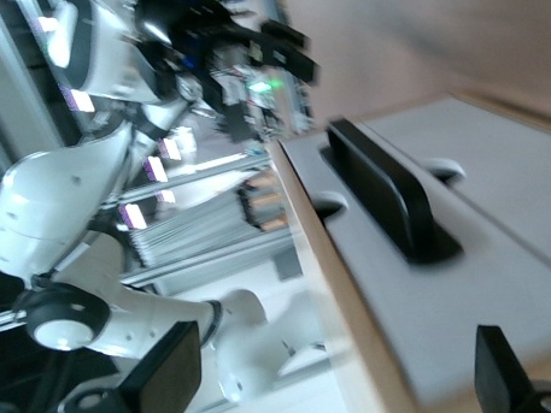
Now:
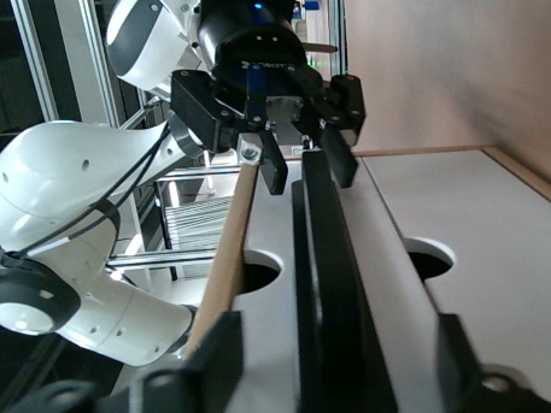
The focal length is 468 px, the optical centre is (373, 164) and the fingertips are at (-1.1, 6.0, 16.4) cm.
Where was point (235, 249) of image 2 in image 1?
[308, 195]
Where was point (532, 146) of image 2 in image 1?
[493, 84]
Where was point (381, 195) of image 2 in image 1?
[389, 142]
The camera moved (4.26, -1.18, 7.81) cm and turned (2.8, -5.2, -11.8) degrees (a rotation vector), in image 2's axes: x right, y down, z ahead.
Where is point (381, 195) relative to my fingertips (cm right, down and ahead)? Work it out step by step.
Match in image 1: (389, 142)
Lens distortion: small
Without the rotation = (389, 142) rotated by (-2.8, 5.2, 11.8) degrees = (433, 173)
Parallax in x = 433 - 381 = 52 px
Pixels from centre = 433 - 373 = 60 px
Depth = (focal length * move right - pixels from centre * move ahead) / parallax = (468 * 4.26 - 60 * 7.81) / 52 = (1993.68 - 468.6) / 52 = 1525.08 / 52 = 29.3 cm
Right of the camera = (x - centre x) * depth / focal length = (381 - 373) * 29.3 / 468 = 0.5 cm
Down from the camera = (y - centre y) * depth / focal length = (195 - 164) * 29.3 / 468 = 1.9 cm
From the fingertips = (right, down, depth) - fingertips = (0.5, 1.9, 29.3) - (-1.1, 6.0, 16.4) = (1.6, -4.1, 12.9) cm
Between the fingers? no
